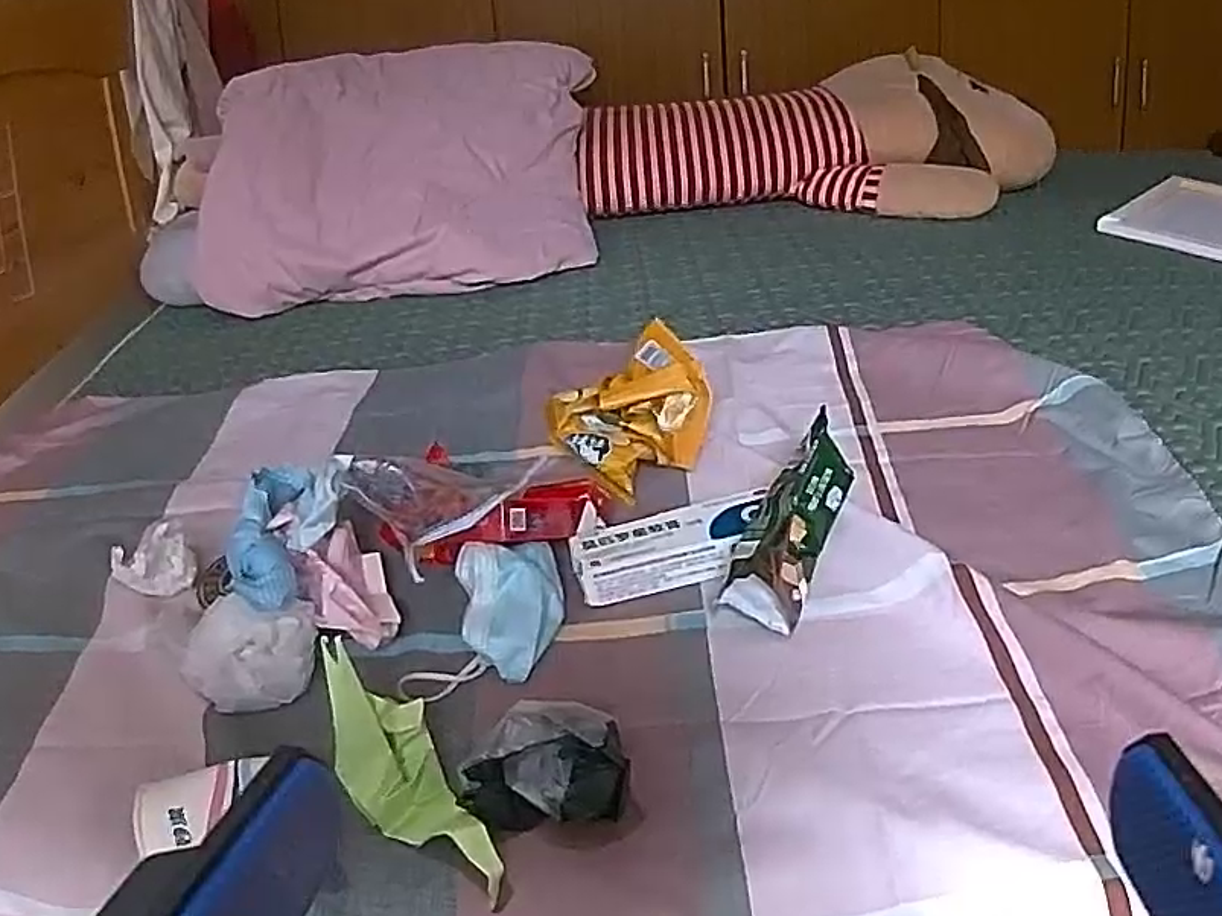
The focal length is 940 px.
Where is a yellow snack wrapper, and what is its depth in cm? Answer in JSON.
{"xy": [635, 420], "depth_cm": 64.4}
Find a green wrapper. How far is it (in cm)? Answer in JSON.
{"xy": [796, 516], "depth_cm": 52.8}
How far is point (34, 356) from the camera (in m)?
0.832
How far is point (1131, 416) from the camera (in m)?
0.634
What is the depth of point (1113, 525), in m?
0.557
